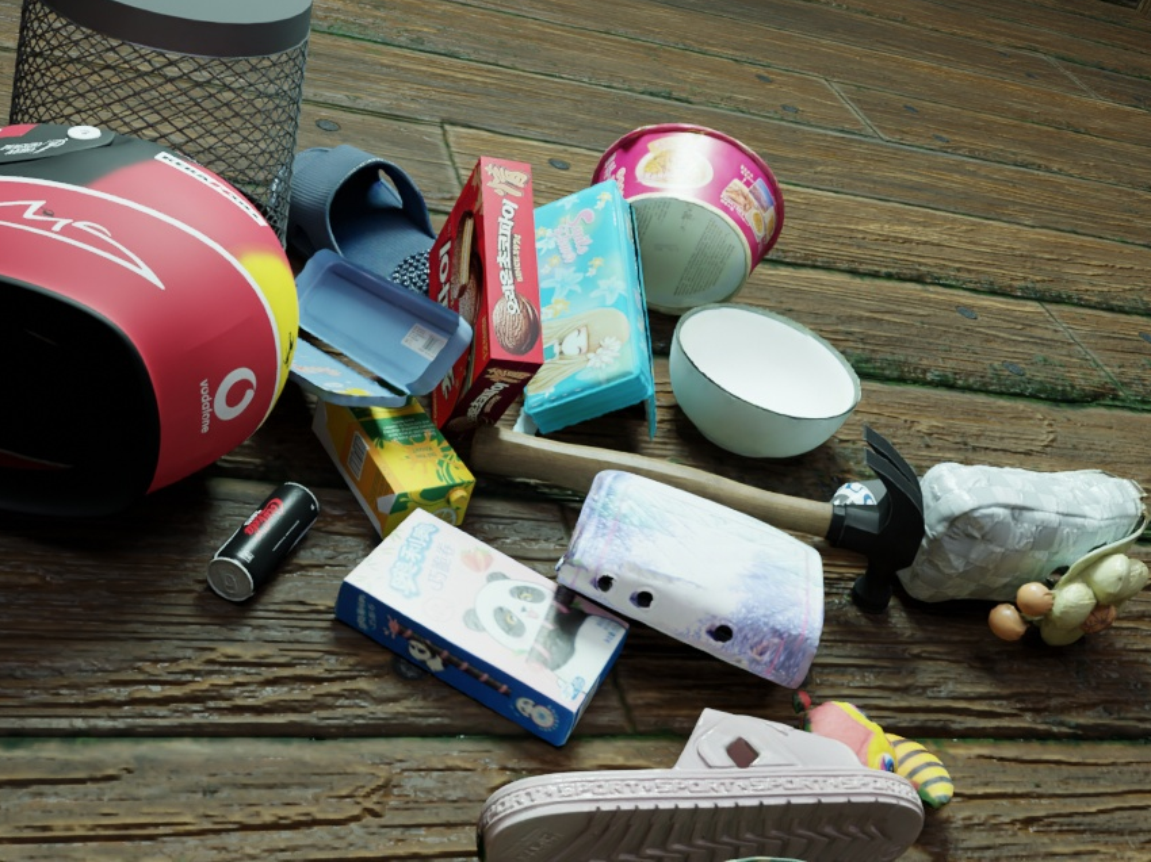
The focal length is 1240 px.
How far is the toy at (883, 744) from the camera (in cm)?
71.8
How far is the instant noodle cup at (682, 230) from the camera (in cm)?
109.9
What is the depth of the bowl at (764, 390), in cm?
99.0
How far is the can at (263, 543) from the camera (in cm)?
73.3
